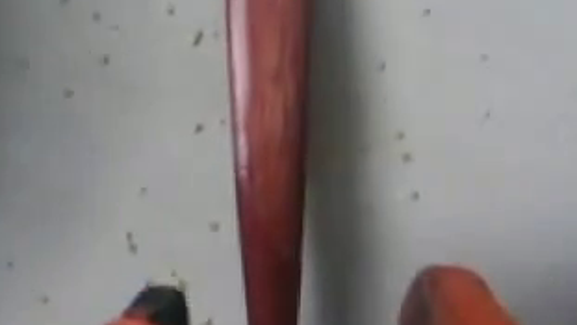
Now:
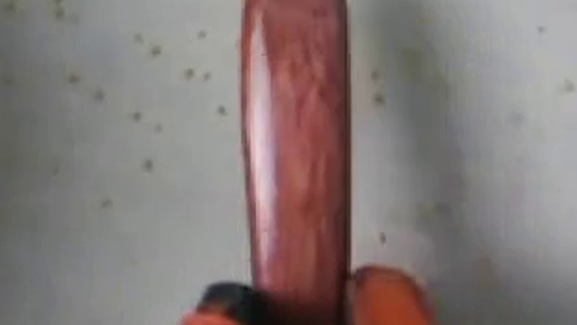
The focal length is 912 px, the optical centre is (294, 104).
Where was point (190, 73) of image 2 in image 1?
out of view
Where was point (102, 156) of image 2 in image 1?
[67, 54]
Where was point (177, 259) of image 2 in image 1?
[131, 144]
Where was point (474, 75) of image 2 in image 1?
out of view
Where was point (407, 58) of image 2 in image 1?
out of view
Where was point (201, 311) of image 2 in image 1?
on the gripper
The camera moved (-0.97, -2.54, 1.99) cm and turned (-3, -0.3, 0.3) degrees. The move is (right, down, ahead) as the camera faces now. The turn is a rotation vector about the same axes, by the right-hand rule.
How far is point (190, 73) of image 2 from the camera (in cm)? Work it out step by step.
Same point in image 1: out of view, so can't triangulate
Depth ≈ 14.2 cm
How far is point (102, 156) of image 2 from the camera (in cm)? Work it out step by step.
Same point in image 1: (67, 54)
Lens distortion: small
Without the rotation = (67, 54) rotated by (3, 0.3, -0.3) degrees = (71, 7)
Disparity in y = 7 − 156 = -149 px
Pixels from centre = 7 − 104 = -97 px
Depth = (focal length × move down − pixels from centre × move ahead) / disparity = (912 × (-2.54) − (-97) × 1.99) / (-149) = (-2316.48 − (-193.03)) / (-149) = -2123.45 / (-149) = 14.3 cm
